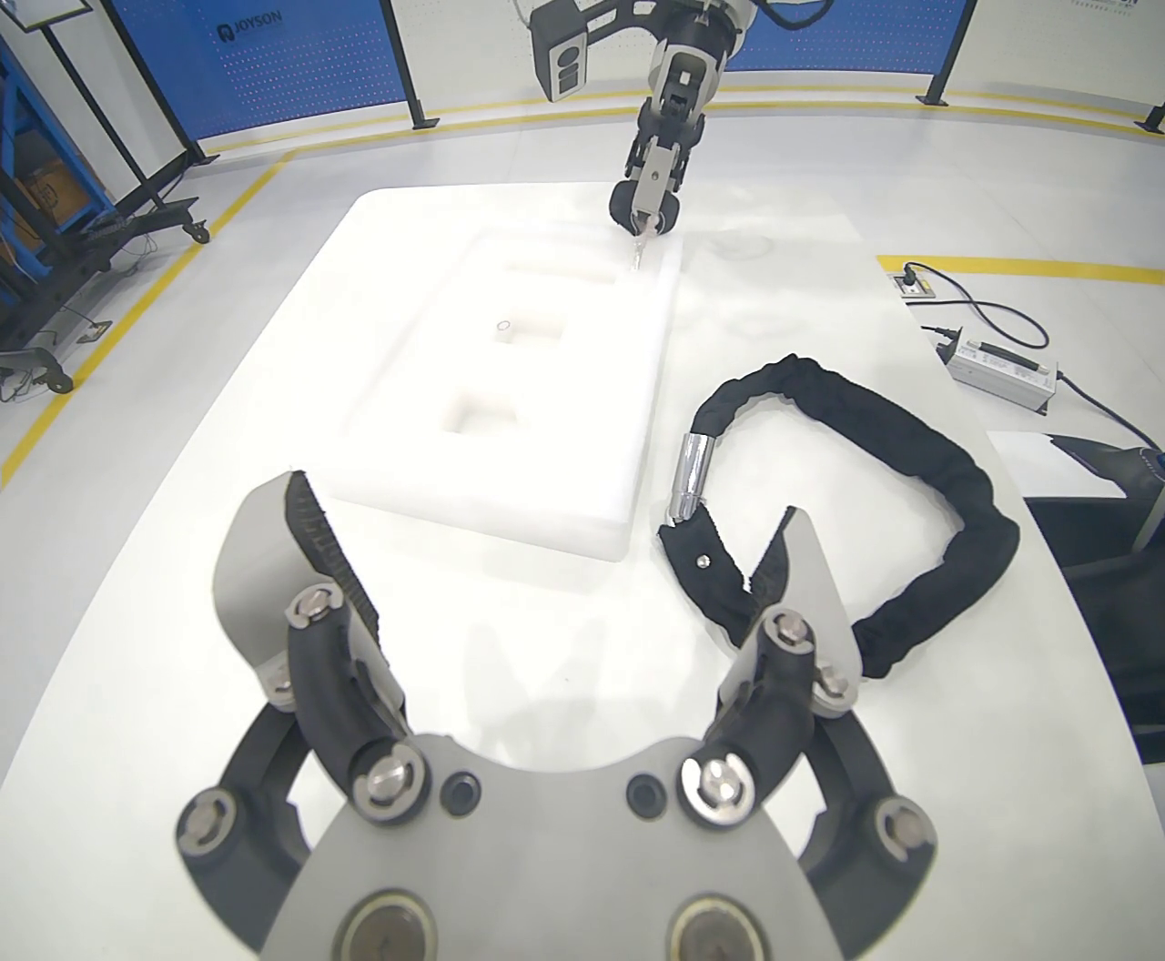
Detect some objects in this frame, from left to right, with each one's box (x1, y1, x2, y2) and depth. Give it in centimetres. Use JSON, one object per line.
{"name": "black wheeled stand", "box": [41, 25, 210, 244], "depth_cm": 183.1}
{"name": "white foam block", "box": [321, 223, 681, 561], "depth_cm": 28.5}
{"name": "small metal cylinder", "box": [668, 432, 714, 523], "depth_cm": 25.8}
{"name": "power socket", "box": [888, 274, 937, 299], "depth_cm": 133.6}
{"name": "white power adapter", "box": [939, 338, 1058, 414], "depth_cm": 102.1}

